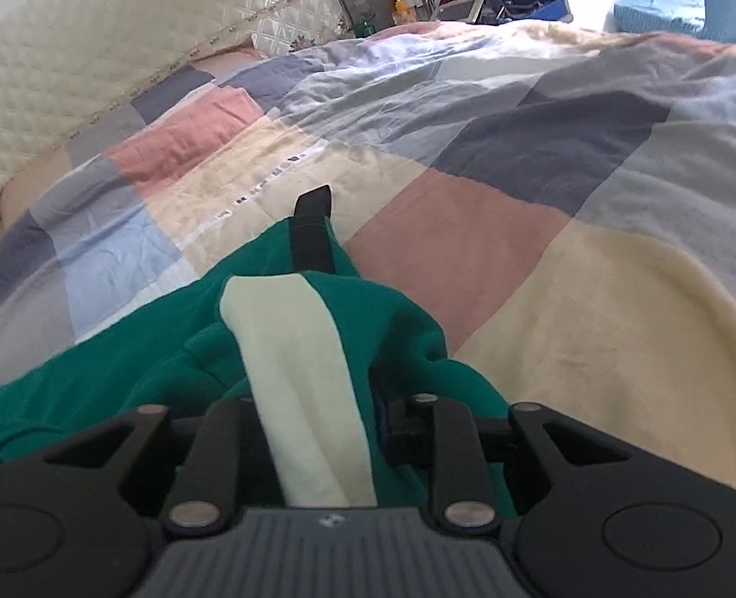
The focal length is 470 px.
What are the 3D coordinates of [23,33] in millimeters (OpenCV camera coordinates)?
(-773, -592, 720)

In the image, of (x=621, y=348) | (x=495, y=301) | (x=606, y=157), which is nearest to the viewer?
(x=621, y=348)

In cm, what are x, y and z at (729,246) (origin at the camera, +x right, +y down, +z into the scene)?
(22.3, -2.7, 22.4)

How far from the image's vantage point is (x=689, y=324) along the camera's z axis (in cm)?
20.4

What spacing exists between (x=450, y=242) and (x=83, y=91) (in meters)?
0.946

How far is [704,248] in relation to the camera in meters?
0.232

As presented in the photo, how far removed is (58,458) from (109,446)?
1.1 centimetres

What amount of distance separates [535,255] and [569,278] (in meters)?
0.039

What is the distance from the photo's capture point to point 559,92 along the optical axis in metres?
0.436

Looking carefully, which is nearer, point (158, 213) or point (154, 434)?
point (154, 434)

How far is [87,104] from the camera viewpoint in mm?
854

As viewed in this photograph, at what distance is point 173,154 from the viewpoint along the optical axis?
684mm

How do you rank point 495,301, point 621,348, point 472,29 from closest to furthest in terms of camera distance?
point 621,348 < point 495,301 < point 472,29

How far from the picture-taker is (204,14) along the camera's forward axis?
913 mm

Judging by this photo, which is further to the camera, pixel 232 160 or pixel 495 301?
pixel 232 160

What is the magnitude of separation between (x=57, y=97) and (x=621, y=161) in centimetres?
107.5

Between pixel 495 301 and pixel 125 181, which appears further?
pixel 125 181

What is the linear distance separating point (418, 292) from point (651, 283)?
0.159 metres

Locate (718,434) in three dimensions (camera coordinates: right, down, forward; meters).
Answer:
(0.156, 0.063, 0.160)

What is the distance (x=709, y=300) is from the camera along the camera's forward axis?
7.98 inches

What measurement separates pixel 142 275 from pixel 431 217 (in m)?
0.357

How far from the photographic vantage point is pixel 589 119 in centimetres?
38.2

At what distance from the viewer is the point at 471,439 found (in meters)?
0.081
